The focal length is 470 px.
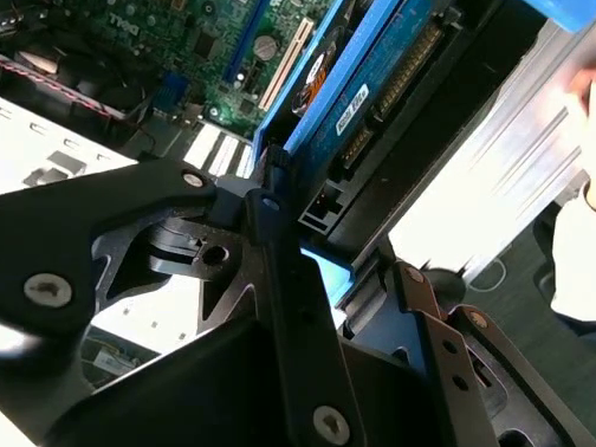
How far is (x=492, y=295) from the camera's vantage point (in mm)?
1562

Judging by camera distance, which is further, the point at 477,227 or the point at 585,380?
the point at 585,380

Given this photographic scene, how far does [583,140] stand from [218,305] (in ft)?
1.446

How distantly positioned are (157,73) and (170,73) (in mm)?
19

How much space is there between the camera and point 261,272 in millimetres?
93

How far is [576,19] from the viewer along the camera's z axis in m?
0.101

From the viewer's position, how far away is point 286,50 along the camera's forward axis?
40.6 cm

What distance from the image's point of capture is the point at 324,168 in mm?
130

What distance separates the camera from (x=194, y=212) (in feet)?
0.341

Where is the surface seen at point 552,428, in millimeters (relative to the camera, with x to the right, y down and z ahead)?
(52, 42, 94)

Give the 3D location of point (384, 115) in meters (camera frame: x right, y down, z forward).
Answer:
(0.022, -0.027, 0.119)

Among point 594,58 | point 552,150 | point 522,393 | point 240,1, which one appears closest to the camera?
point 522,393

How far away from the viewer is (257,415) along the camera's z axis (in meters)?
0.069

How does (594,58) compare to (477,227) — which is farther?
(477,227)

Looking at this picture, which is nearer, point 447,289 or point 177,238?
point 177,238

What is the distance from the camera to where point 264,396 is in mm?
72

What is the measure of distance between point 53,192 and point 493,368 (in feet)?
0.332

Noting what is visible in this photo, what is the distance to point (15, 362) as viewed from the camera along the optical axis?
0.062m

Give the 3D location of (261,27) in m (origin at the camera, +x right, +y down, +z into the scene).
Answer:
(-0.031, -0.166, 0.398)

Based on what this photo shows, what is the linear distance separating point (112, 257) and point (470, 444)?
0.071 metres

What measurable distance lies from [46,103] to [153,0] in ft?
0.503

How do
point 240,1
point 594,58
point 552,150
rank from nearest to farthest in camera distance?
point 240,1, point 594,58, point 552,150

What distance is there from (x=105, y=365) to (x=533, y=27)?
197.7cm
